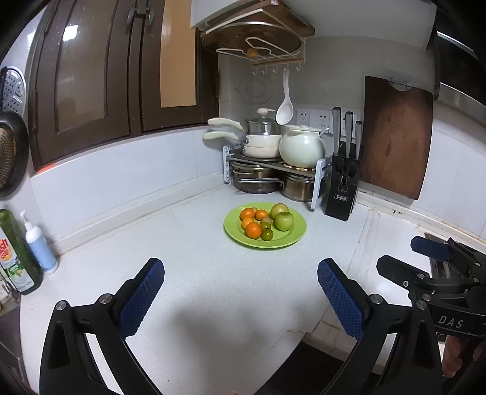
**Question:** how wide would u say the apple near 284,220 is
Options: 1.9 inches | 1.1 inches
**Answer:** 1.9 inches

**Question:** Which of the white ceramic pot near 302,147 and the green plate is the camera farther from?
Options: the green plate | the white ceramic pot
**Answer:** the white ceramic pot

